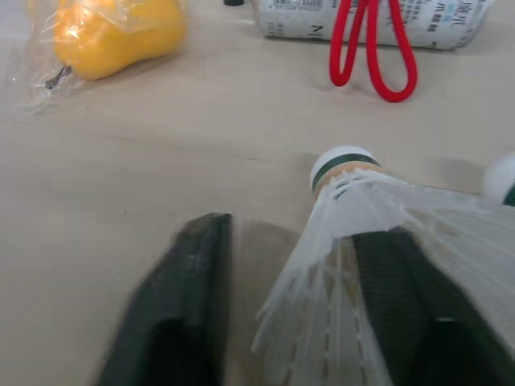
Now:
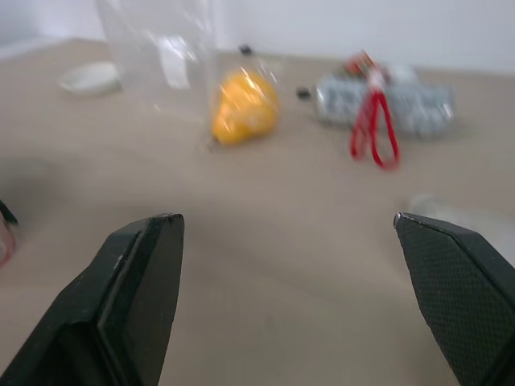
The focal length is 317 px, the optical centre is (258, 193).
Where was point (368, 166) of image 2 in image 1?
[359, 96]
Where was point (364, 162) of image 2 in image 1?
[349, 91]
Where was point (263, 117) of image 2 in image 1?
[153, 14]
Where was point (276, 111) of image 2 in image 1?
[178, 3]
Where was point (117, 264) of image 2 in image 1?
on the gripper
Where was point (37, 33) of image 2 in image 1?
out of view
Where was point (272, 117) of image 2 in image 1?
[171, 14]
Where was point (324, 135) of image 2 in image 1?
[272, 53]
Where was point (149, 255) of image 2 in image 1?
on the gripper
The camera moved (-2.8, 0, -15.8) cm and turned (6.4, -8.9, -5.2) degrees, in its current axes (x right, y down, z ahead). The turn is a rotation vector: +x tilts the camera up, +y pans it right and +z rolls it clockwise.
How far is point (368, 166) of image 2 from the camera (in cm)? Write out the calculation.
Match in image 1: (359, 96)
Lens distortion: small
Corrected for the turn = (359, 96) rotated by (-6.4, 8.9, 5.2) degrees = (420, 141)
Shift in x = 420 - 368 = 52 px
Pixels from centre = 420 - 258 = 162 px
Depth = (focal length * move right - pixels from centre * move ahead) / shift = (317 * (-2.8) - 162 * (-15.8)) / 52 = (-887.6 - (-2559.6)) / 52 = 1672 / 52 = 32.2 cm
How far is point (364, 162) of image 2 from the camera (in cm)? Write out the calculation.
Match in image 1: (349, 91)
Lens distortion: small
Corrected for the turn = (349, 91) rotated by (-6.4, 8.9, 5.2) degrees = (410, 135)
Shift in x = 410 - 364 = 46 px
Pixels from centre = 410 - 258 = 152 px
Depth = (focal length * move right - pixels from centre * move ahead) / shift = (317 * (-2.8) - 152 * (-15.8)) / 46 = (-887.6 - (-2401.6)) / 46 = 1514 / 46 = 32.9 cm
